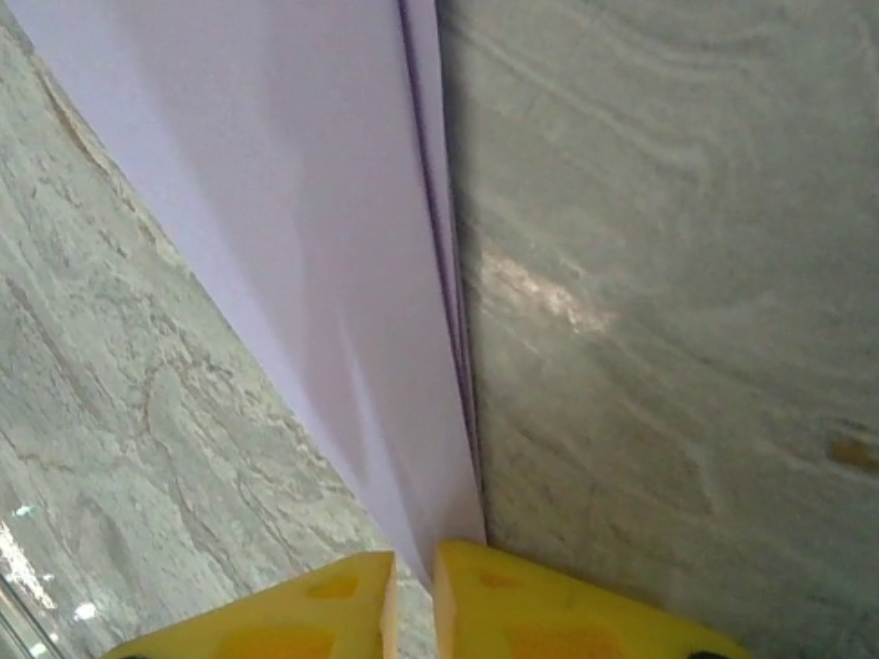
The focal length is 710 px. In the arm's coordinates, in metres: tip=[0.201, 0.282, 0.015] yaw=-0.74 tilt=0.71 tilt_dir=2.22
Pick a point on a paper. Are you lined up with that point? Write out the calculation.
Paper: pixel (234, 28)
Where the gripper would land if it went straight down: (422, 581)
Gap right in the picture: about -0.027 m
Gap up in the picture: about 0.069 m
Picture right, in the arm's axes = (cos(yaw), sin(yaw)) = (cos(-0.74), sin(-0.74)) = (0.738, -0.674)
Picture up, in the arm's axes = (-sin(yaw), cos(yaw)) = (0.674, 0.738)
Move = gap right * picture right + gap up * picture up = -0.027 * (0.738, -0.674) + 0.069 * (0.674, 0.738) = (0.027, 0.069) m
Target = tip + move = (0.201, 0.282) + (0.027, 0.069) = (0.228, 0.351) m
Distance to move = sqrt(0.027^2 + 0.069^2) = 0.074 m
Lined up (within 0.02 m)? 0.074 >= 0.02, so no
